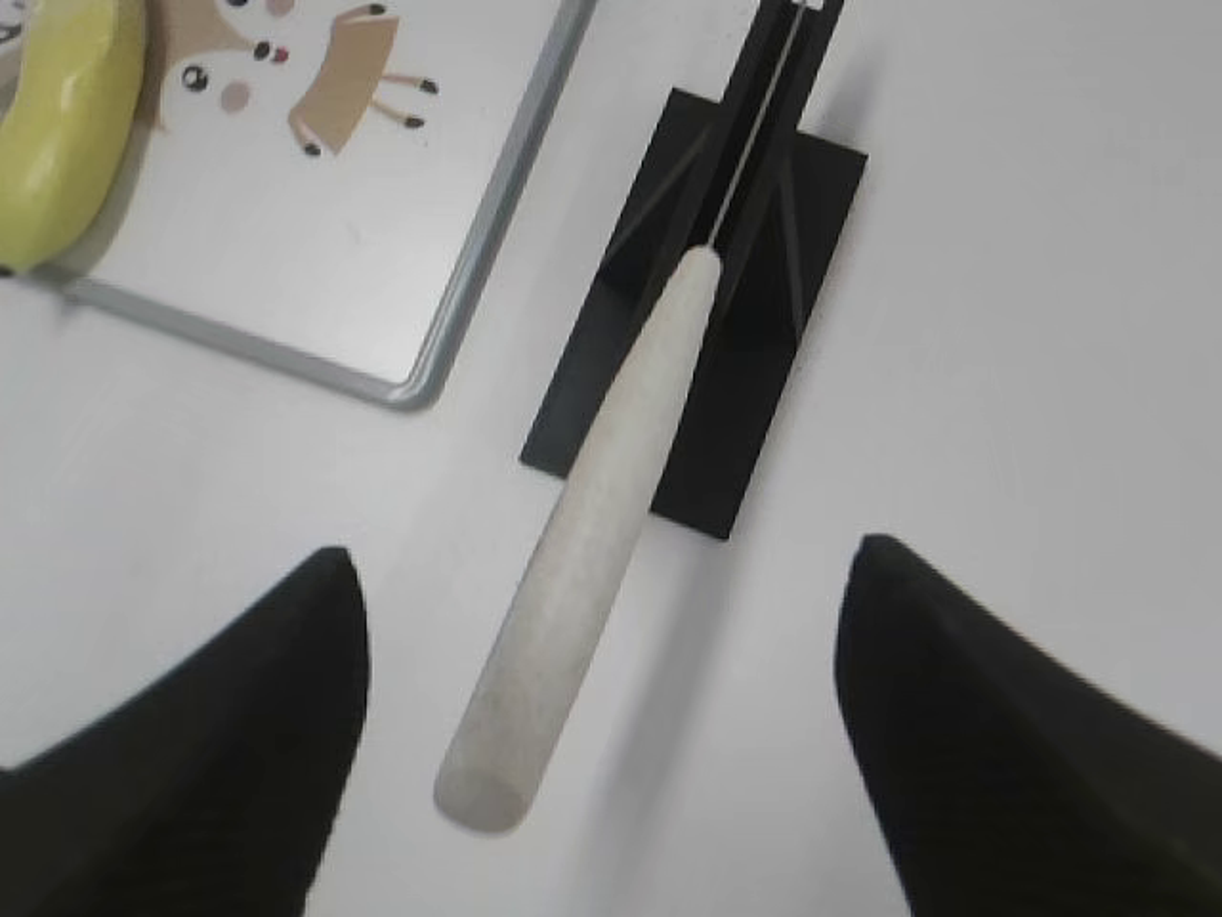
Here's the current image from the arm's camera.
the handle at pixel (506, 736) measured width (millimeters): 17
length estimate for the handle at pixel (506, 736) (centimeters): 12
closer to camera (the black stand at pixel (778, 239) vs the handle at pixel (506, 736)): handle
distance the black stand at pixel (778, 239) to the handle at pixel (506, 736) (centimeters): 15
